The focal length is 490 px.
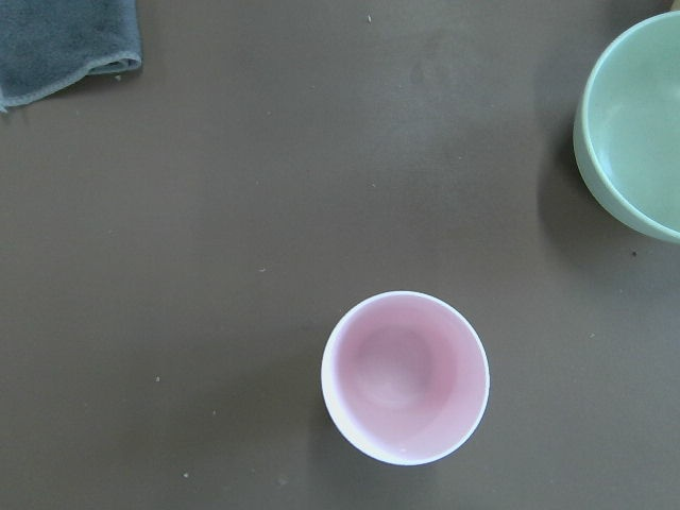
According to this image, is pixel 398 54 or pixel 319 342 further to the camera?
pixel 398 54

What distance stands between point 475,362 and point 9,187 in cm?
32.3

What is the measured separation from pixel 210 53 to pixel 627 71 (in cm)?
26.8

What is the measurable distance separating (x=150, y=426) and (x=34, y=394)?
0.259ft

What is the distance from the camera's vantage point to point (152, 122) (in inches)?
13.28

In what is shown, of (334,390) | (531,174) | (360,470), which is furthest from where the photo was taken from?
(531,174)

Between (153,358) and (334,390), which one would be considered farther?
(153,358)

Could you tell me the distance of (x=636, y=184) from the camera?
30.7 centimetres

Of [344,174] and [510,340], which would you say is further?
[344,174]

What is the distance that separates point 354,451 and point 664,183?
0.833 feet

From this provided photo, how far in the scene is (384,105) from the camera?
1.087ft

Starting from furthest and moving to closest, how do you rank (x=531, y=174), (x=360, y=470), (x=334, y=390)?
1. (x=531, y=174)
2. (x=360, y=470)
3. (x=334, y=390)

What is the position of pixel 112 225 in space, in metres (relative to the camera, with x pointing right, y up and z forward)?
(-0.153, 0.018, 0.327)

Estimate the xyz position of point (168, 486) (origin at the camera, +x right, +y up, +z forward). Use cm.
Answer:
(-10.6, -14.2, 30.0)

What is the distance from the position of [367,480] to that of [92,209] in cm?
24.9

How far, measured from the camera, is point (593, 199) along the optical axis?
0.315m

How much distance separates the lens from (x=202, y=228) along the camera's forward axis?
32.4 centimetres

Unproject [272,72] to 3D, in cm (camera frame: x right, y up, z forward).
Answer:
(-4.7, 12.5, 33.9)

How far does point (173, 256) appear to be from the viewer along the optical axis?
1.057ft

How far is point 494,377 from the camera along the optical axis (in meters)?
0.301

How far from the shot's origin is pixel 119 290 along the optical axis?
32.0 cm

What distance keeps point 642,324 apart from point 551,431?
8.7cm

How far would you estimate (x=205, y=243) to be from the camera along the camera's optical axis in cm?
32.2
